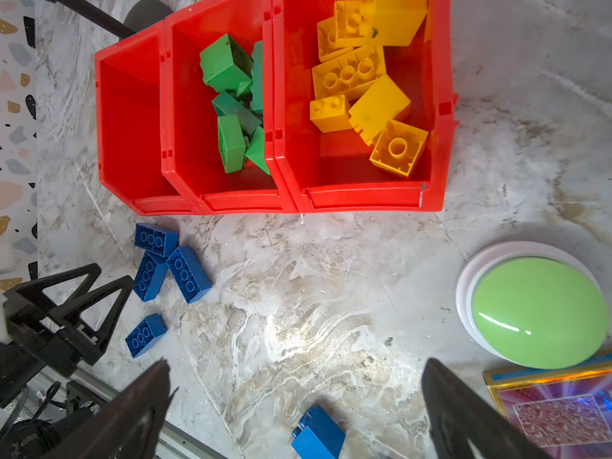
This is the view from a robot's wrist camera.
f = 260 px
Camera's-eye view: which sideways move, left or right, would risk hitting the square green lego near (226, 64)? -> Left.
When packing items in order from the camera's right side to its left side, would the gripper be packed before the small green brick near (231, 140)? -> Yes.
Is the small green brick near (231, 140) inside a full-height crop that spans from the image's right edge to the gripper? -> No.
